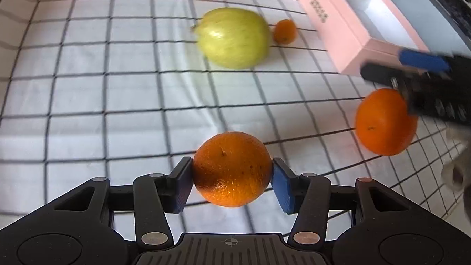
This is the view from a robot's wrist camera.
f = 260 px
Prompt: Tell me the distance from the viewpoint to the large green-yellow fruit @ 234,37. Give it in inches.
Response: 8.4 in

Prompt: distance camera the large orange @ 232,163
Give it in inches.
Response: 5.0 in

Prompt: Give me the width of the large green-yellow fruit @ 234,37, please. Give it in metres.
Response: 0.067 m

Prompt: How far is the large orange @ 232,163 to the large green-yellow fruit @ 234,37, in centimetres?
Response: 12.0 cm

